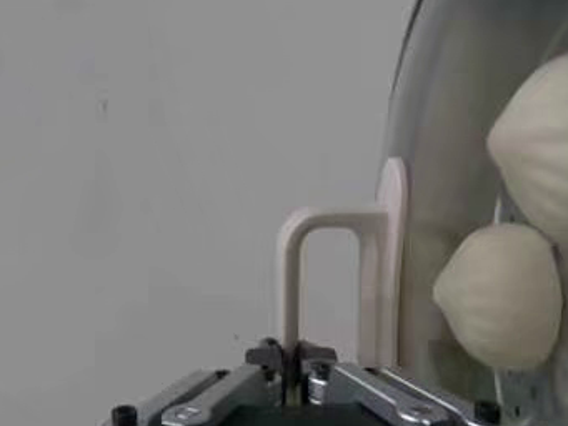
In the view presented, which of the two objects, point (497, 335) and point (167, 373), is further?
point (167, 373)

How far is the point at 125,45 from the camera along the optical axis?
52.1 cm

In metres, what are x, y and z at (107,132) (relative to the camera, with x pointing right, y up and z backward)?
(-0.172, 0.078, -0.528)

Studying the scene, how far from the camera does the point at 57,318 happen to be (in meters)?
0.547

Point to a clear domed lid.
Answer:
(455, 113)

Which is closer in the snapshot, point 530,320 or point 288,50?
point 530,320

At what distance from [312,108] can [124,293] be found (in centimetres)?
26.3

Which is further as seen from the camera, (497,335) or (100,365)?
(100,365)

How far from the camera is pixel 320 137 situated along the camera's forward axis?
54.6cm

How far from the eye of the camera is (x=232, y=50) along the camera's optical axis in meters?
0.528

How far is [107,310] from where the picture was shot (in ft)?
1.790

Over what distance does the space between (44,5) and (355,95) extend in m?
0.313

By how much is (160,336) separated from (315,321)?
0.520ft

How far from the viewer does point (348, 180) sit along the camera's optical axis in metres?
0.551

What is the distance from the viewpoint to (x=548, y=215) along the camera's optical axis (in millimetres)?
211

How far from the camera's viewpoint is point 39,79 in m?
0.523

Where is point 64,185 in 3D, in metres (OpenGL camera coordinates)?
(-0.218, 0.027, -0.534)

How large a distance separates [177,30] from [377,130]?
216 mm
